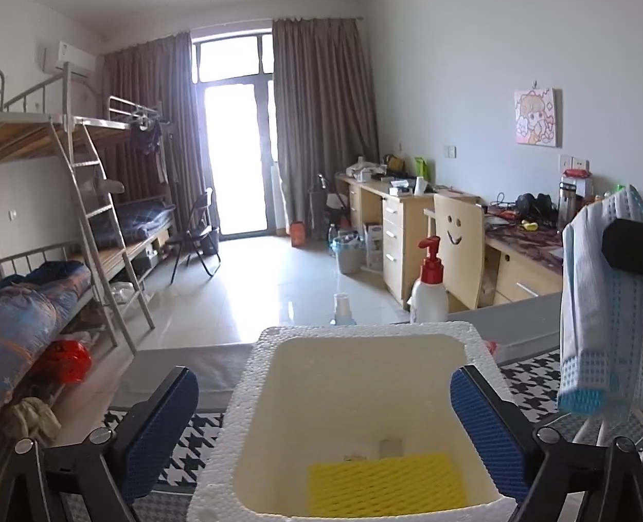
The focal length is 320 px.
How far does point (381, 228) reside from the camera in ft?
8.423

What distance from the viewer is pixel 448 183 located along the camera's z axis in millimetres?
2213

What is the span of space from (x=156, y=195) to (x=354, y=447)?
12.287ft

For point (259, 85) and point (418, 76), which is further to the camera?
point (259, 85)

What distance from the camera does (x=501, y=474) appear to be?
62 mm

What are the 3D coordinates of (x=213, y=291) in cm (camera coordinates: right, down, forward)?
(-89.0, 24.5, 249.6)

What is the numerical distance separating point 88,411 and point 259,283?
1.691 metres

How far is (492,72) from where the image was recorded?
1431 millimetres

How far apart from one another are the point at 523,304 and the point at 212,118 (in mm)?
3751

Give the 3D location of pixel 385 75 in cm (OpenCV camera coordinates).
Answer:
(68.0, -202.3, 297.8)

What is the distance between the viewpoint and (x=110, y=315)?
1.803 meters

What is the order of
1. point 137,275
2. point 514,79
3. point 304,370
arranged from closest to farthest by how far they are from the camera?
1. point 304,370
2. point 514,79
3. point 137,275

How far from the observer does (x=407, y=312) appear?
204.6 cm

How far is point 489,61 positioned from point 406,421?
79.08 inches

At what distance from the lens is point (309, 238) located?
3580mm

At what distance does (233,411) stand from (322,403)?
10.5cm

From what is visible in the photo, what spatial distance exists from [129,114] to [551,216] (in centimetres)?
303.7

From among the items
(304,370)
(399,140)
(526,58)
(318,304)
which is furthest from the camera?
(399,140)

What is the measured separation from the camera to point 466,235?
1119 millimetres

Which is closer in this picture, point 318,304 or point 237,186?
point 318,304

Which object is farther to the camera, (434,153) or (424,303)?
(434,153)

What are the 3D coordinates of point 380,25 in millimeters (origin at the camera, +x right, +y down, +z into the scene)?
(641, -2610, 2740)

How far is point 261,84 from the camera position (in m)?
3.339
